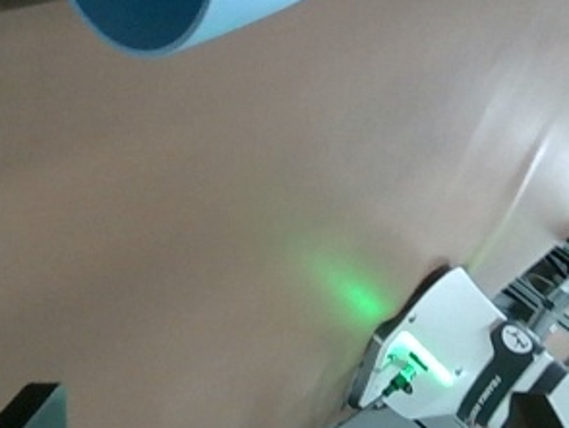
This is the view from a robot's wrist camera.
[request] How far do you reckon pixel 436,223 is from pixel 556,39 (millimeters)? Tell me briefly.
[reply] In the real scene, pixel 436,223 and pixel 556,39 are separated by 219 mm, point to point.
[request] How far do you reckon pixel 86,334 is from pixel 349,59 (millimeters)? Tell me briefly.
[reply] In the real scene, pixel 86,334 and pixel 349,59 are separated by 215 mm, point to point.
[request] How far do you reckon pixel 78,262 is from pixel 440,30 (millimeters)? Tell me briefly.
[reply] In the real scene, pixel 78,262 and pixel 440,30 are separated by 288 mm, point to point.
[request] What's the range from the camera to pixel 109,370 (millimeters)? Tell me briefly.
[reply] Measured from the camera, pixel 109,370 is 464 mm away.
